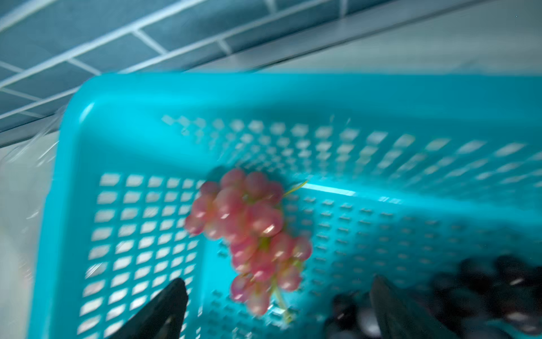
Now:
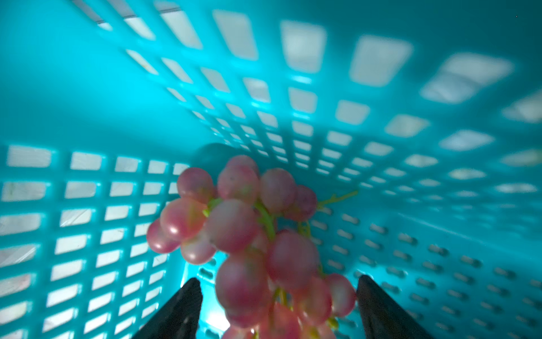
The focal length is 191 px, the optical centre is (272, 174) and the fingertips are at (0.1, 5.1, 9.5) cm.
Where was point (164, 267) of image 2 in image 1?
[196, 250]
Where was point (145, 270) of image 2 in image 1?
[183, 251]
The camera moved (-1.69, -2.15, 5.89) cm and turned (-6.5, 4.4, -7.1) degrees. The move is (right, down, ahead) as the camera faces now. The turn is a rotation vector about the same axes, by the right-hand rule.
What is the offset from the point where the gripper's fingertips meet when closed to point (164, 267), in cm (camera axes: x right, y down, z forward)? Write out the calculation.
Same point in image 1: (196, 250)
Lens distortion: small
Corrected for the turn = (196, 250) rotated by (6.5, -4.4, 7.1) degrees = (174, 217)
Disparity in y = 217 - 267 = -50 px
Pixels from centre = 217 - 174 = 43 px
Depth = (focal length * move down - pixels from centre * move ahead) / disparity = (191 * (-2.15) - 43 * 5.89) / (-50) = (-410.65 - 253.27) / (-50) = -663.92 / (-50) = 13.3 cm
Right of the camera ~ -7.5 cm
Down from the camera ~ 6.1 cm
From the fingertips = (right, down, depth) - fingertips = (-7.5, 6.1, 13.3) - (0.1, 5.1, 9.5) = (-7.6, 1.0, 3.8) cm
Between the fingers? no
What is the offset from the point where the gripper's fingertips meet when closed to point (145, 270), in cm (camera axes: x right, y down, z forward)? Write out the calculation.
Same point in image 1: (183, 251)
Lens distortion: small
Corrected for the turn = (183, 251) rotated by (6.5, -4.4, 7.1) degrees = (160, 217)
Disparity in y = 217 - 270 = -53 px
Pixels from centre = 217 - 174 = 43 px
Depth = (focal length * move down - pixels from centre * move ahead) / disparity = (191 * (-2.15) - 43 * 5.89) / (-53) = (-410.65 - 253.27) / (-53) = -663.92 / (-53) = 12.5 cm
Right of the camera ~ -8.4 cm
Down from the camera ~ 5.9 cm
From the fingertips = (right, down, depth) - fingertips = (-8.4, 5.9, 12.5) - (0.1, 5.1, 9.5) = (-8.5, 0.8, 3.0) cm
Between the fingers? no
